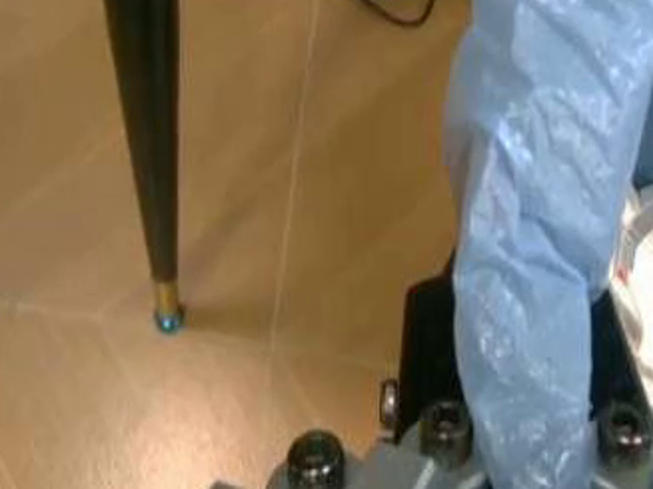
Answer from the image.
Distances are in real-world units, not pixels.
**Question:** Kindly provide the distance between the spot at (210, 438) and the spot at (10, 398). Tell me briefly.
**Answer:** Around 8.5 in, point to point.

**Question:** What's the depth of the spot at (210, 438) in this frame? Answer in a sentence.
**Answer:** It's about 30.7 in away.

**Question:** Find how much deeper the spot at (10, 398) is than the spot at (148, 210) in this image. Tell me briefly.
**Answer:** About 6.5 in.

**Question:** Estimate the distance from the camera to the spot at (352, 352). Answer in a sentence.
**Answer:** I'd say 32.1 in.

**Question:** Which lies at a shorter distance from the camera: the spot at (164, 124) or the spot at (194, 442)? Tell me briefly.
**Answer:** The spot at (164, 124).

**Question:** Estimate depth: the spot at (398, 214). Tell me briefly.
**Answer:** Approximately 34.2 in.

